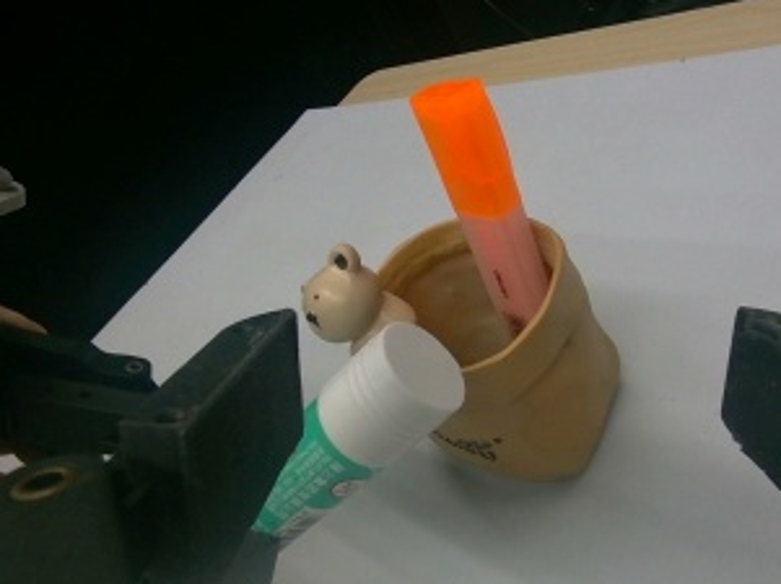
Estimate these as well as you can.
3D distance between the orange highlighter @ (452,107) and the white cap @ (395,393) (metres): 0.082
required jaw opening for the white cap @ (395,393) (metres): 0.033
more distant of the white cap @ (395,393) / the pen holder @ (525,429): pen holder
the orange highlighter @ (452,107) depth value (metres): 0.156
